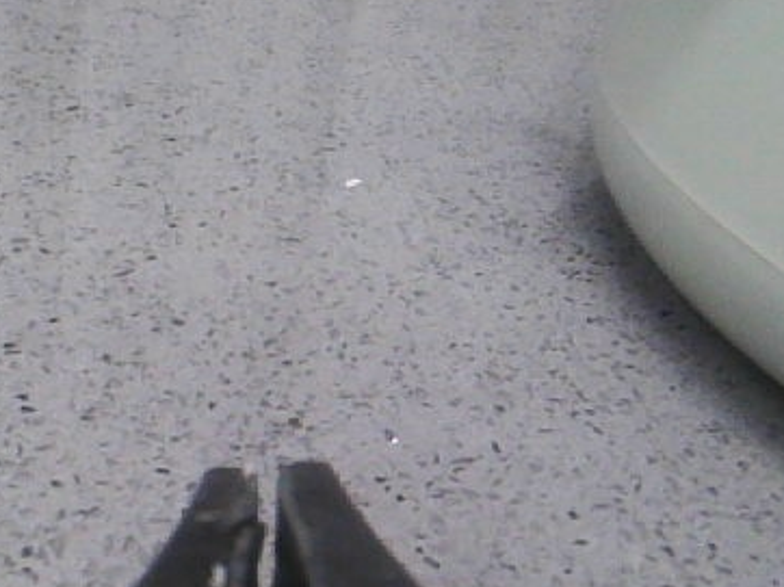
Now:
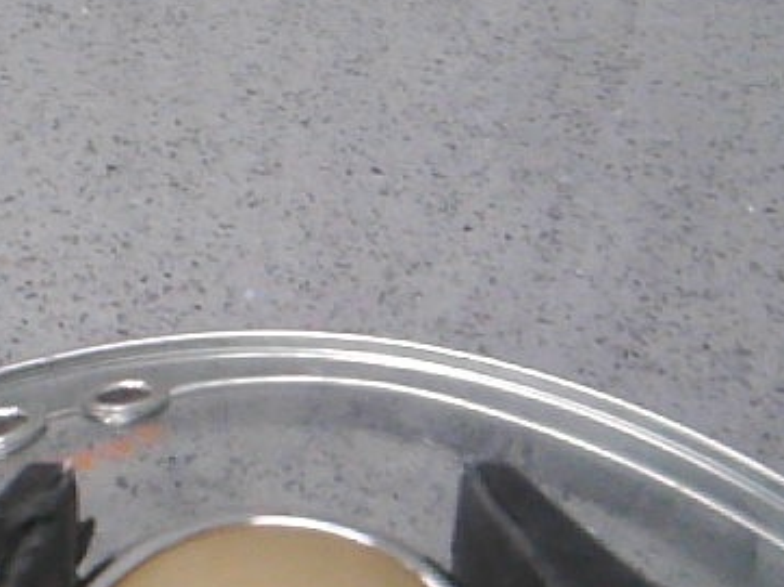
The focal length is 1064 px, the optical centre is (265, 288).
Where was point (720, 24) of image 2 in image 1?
out of view
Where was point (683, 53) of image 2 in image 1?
out of view
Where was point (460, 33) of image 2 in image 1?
out of view
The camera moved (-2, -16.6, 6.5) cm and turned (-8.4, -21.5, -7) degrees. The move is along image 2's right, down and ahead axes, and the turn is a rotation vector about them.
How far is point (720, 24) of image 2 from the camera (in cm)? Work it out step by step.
Same point in image 1: out of view, so can't triangulate
Depth ≈ 36.9 cm
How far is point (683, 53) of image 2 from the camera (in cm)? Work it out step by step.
Same point in image 1: out of view, so can't triangulate
Depth ≈ 35.7 cm
